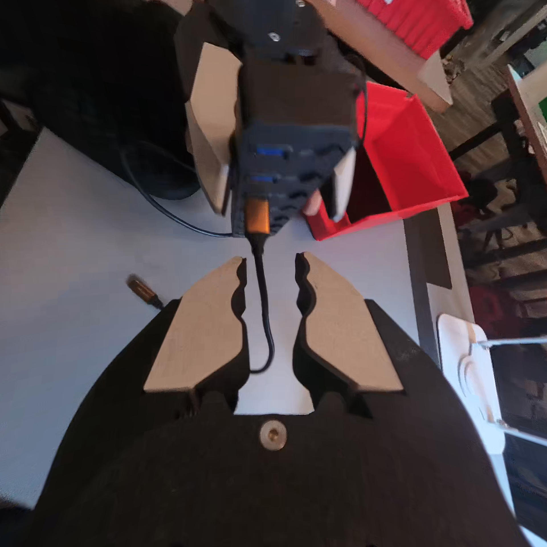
The image puts point (503, 163) at a depth of 169.3 centimetres.
Measured from the camera, point (338, 224) is 36.3 centimetres away.
Looking through the camera, point (383, 227) is about 44.4 centimetres away.
The image puts point (328, 384) at a depth of 6.7 centimetres.
Point (354, 282) and point (338, 224) are 9.6 centimetres apart.
Looking through the camera, point (151, 101) is about 27.1 centimetres away.
Point (354, 282) lies at roughly 37.1 centimetres from the camera.
The image puts point (100, 225) at a depth of 23.4 centimetres.
